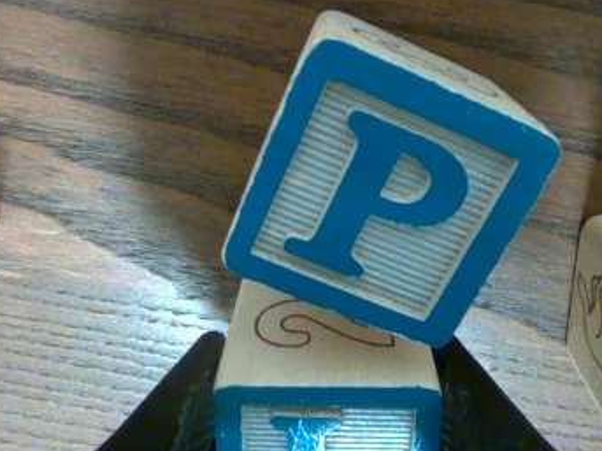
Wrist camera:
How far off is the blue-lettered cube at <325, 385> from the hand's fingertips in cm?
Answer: Approximately 2.6 cm.
